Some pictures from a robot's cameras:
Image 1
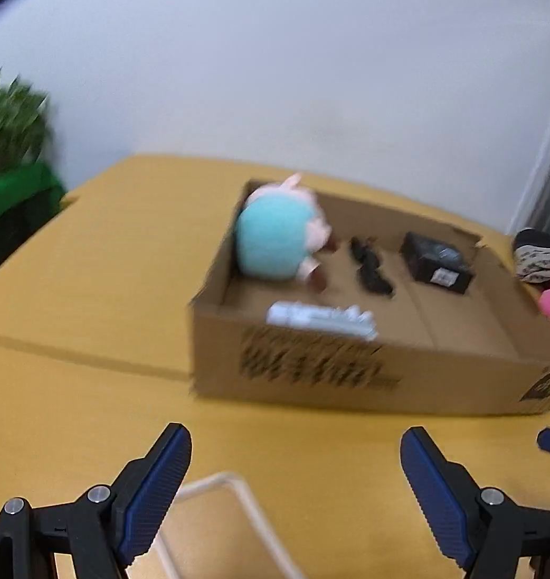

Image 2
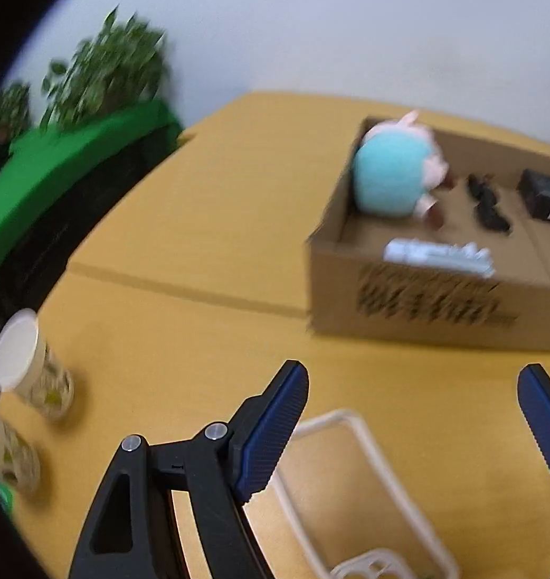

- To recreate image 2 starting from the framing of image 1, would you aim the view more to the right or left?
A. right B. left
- B
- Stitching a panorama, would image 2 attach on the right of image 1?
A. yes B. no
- B
